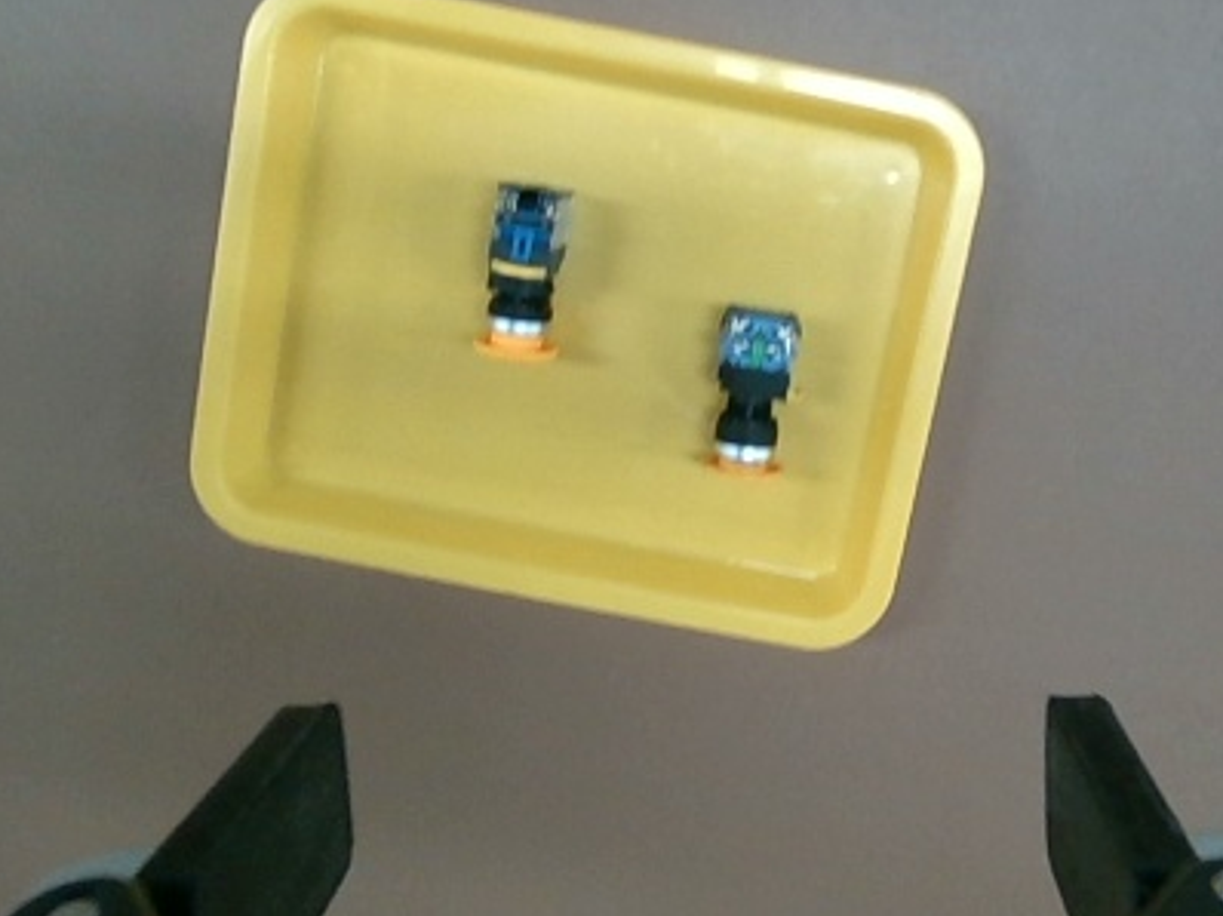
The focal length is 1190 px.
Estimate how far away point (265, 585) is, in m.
0.585
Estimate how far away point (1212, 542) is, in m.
0.576
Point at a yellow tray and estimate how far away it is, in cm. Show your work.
Position in the image: (361, 438)
Opposite edges: (219, 244), (934, 383)
Size in the image = sqrt((934 - 219)^2 + (383 - 244)^2) = 728 px
Real size ≈ 33.1 cm
Depth = focal length * real size / size in the image = 1190 * 33.1 / 728 = 54.1 cm
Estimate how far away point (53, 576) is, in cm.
58.7
